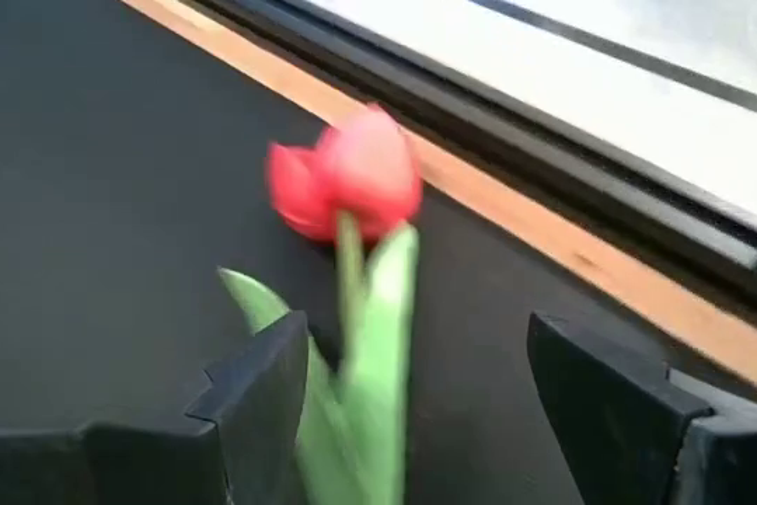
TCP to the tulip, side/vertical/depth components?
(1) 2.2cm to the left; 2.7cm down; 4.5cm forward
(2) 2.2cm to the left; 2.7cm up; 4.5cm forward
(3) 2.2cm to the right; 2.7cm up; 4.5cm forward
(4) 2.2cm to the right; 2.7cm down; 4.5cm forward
(2)
